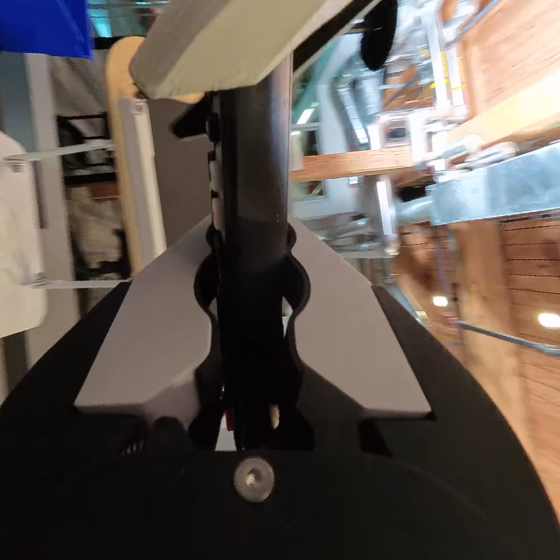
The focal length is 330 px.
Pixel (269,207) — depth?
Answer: 8.2 cm
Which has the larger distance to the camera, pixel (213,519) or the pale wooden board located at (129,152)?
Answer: The pale wooden board located at (129,152)
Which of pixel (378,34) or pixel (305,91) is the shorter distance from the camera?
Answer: Pixel (378,34)
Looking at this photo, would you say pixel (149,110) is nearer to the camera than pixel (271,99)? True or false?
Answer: False
